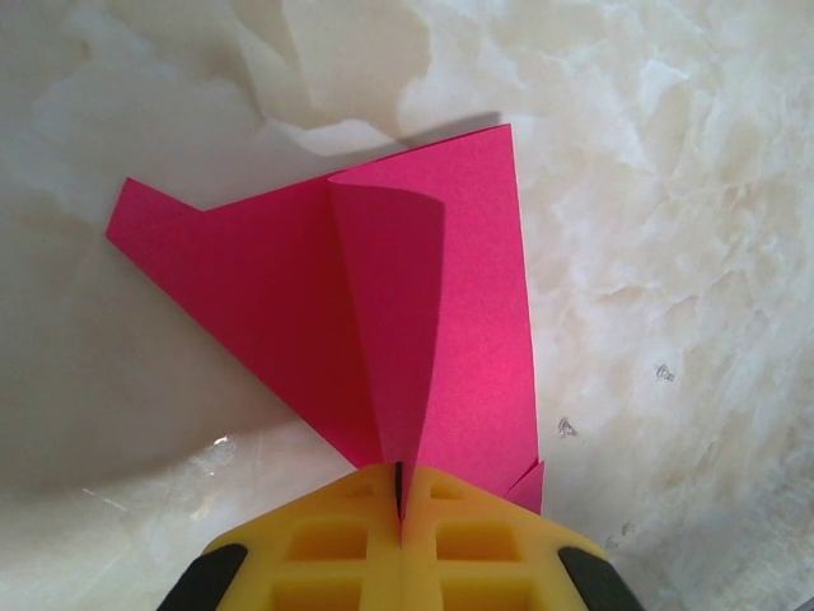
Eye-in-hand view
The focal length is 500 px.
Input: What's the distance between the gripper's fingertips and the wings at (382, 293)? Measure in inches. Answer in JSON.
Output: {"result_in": 1.6}
